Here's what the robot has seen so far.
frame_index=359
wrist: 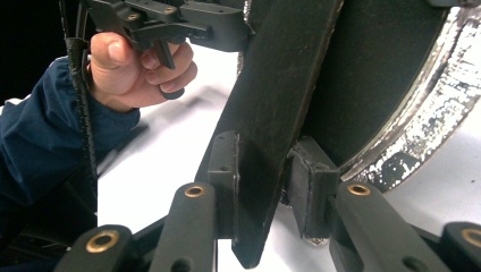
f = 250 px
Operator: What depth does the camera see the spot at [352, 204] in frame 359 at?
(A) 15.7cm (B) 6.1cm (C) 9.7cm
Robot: B
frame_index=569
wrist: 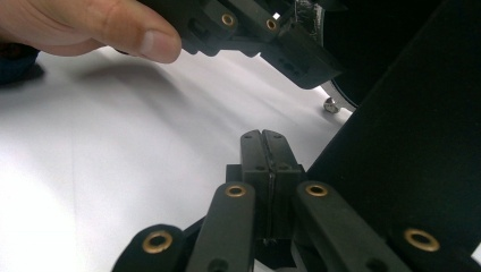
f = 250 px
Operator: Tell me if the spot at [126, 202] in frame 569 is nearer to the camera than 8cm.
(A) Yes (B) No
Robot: B
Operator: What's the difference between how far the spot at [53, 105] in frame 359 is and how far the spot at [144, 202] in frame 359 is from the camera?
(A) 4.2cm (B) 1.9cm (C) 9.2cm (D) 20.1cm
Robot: A
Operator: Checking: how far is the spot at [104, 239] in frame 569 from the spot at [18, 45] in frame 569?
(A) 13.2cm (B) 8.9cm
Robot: A
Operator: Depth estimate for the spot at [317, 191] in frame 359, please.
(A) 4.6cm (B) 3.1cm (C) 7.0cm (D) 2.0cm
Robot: C
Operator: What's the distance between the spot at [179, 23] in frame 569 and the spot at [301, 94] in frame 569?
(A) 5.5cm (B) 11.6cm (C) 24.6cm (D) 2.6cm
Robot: B
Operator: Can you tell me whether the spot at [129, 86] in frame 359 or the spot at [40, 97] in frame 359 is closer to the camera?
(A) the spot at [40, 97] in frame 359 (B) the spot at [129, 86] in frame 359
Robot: B
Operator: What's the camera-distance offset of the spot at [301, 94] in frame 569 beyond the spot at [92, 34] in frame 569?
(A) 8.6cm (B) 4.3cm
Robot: A
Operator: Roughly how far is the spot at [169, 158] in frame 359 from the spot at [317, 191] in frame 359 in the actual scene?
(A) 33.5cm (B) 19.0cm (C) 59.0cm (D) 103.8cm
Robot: B
